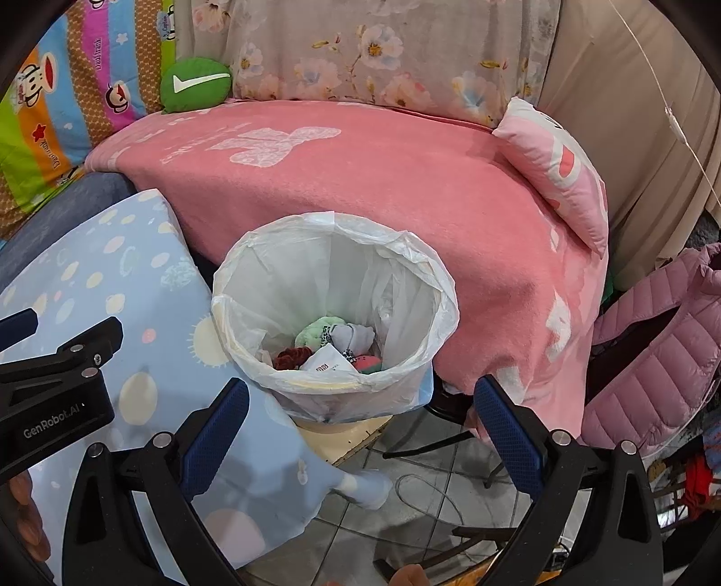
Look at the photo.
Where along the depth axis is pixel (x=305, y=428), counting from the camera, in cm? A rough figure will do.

42 centimeters.

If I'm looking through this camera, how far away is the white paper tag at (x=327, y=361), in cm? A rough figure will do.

38 centimeters.

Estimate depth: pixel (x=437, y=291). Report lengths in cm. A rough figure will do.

29 centimeters.

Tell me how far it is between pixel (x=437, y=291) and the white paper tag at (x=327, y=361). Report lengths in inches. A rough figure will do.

7 inches.

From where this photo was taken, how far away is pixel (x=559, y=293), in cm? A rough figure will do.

32 centimeters.

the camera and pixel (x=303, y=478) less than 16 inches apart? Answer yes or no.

Yes.

